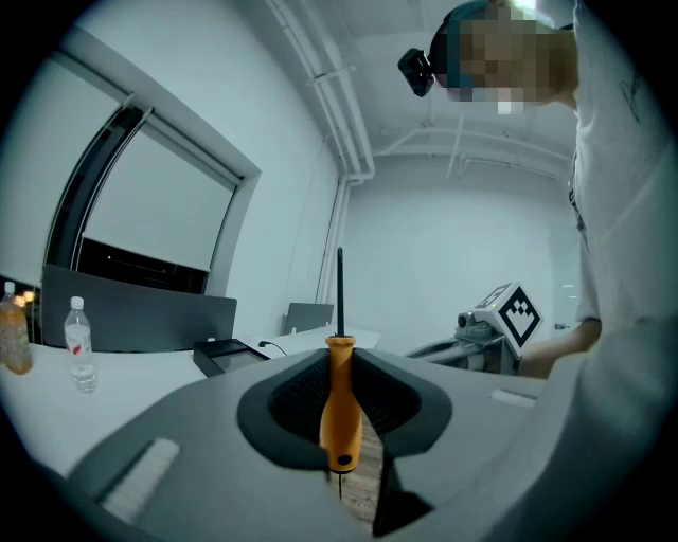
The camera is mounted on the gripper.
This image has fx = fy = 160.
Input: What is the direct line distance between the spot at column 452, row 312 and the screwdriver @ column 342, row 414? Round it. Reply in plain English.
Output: Straight-line distance, the spot at column 452, row 312 to the screwdriver @ column 342, row 414: 206 cm.
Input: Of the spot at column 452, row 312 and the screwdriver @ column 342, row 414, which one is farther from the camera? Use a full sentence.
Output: Comparing the screwdriver @ column 342, row 414 with the spot at column 452, row 312, the object at greater depth is the spot at column 452, row 312.
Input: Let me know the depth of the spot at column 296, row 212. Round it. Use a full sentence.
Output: The spot at column 296, row 212 appears at a camera distance of 127 cm.
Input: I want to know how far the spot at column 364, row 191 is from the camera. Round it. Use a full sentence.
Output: The spot at column 364, row 191 has a depth from the camera of 227 cm.
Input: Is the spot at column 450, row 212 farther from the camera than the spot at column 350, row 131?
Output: Yes.
